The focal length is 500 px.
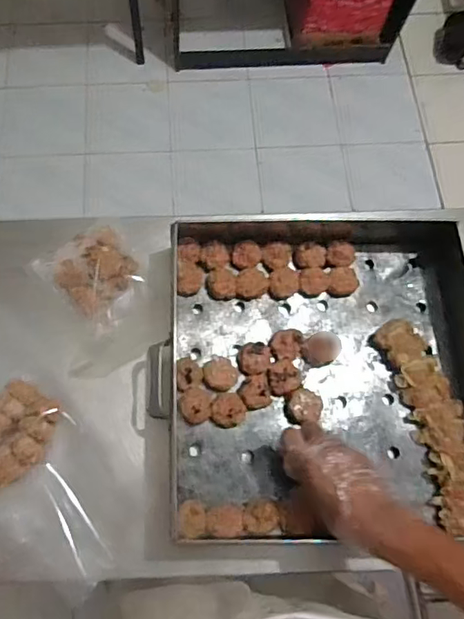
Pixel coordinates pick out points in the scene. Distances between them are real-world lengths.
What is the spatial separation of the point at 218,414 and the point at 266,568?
19.8 cm

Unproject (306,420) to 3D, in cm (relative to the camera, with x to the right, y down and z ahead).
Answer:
(9.2, 13.8, 66.4)

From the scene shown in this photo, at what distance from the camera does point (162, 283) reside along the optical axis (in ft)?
2.425

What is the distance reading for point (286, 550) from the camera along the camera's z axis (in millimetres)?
680

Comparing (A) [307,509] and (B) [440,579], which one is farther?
(A) [307,509]

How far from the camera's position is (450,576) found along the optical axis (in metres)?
0.486

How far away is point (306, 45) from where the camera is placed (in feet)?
6.263

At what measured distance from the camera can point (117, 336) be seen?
71.9 cm

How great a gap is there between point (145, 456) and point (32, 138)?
1.672 metres

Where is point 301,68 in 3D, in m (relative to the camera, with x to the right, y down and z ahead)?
(0.266, -0.940, 1.936)

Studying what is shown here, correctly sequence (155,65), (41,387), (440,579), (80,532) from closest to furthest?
(440,579)
(80,532)
(41,387)
(155,65)

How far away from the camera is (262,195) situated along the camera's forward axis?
1779mm

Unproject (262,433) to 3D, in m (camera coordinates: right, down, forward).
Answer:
(0.036, 0.161, 0.683)

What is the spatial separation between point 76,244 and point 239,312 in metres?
0.257

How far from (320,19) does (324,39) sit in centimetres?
7.6

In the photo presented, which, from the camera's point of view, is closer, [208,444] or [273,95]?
[208,444]

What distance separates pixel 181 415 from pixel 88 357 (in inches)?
5.90

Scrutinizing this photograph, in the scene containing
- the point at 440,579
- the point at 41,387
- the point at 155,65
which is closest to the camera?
the point at 440,579

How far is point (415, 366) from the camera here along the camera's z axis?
713mm

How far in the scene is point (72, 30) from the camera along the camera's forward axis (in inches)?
92.63

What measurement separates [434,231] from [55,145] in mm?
1658

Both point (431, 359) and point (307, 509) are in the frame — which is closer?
point (307, 509)

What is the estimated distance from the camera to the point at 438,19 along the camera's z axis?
6.318 feet
